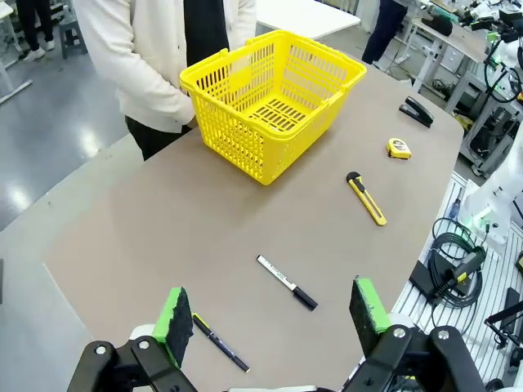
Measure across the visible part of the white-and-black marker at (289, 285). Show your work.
True size ≈ 13.7 cm
Endpoints: (258, 256), (314, 308)
Size in the image = sqrt((314 - 258)^2 + (308 - 256)^2) = 76 px
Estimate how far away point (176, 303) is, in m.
0.12
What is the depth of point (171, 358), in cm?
9.4
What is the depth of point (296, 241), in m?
0.56
